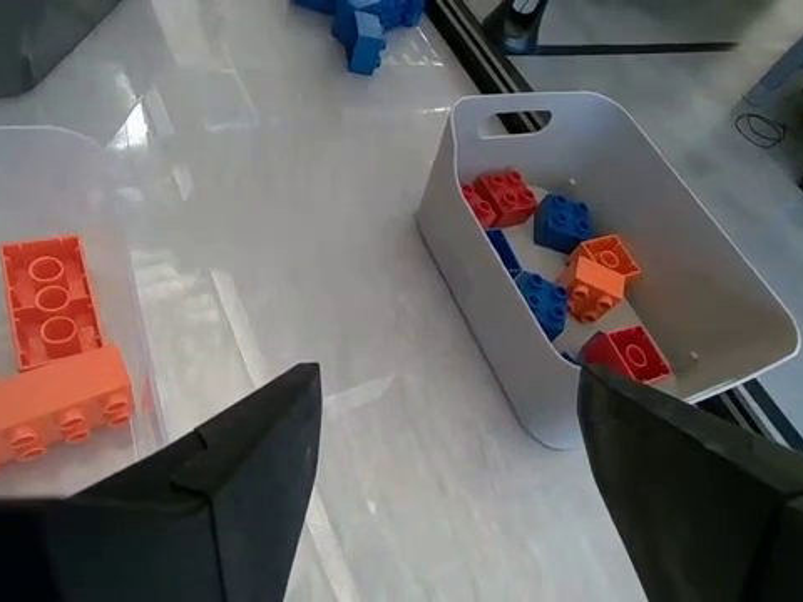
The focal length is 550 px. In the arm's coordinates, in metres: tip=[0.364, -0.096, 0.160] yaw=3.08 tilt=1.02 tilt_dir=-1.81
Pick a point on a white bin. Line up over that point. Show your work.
White bin: pixel (614, 251)
Spot straight below the gripper: (319, 554)
Gap right in the picture ≈ 0.174 m
Gap up in the picture ≈ 0.188 m
Picture right, in the arm's axes = (cos(yaw), sin(yaw)) = (cos(3.08), sin(3.08)) = (-0.998, 0.062)
Picture up, in the arm's axes = (-sin(yaw), cos(yaw)) = (-0.062, -0.998)
Move = gap right × picture right + gap up × picture up = 0.174 × (-0.998, 0.062) + 0.188 × (-0.062, -0.998) = (-0.185, -0.177) m
Target = tip + move = (0.364, -0.096) + (-0.185, -0.177) = (0.179, -0.273) m
Distance to move = √((-0.185)² + (-0.177)²) = 0.256 m
Lined up already (within 0.02 m)? 0.256 ≥ 0.02, so no
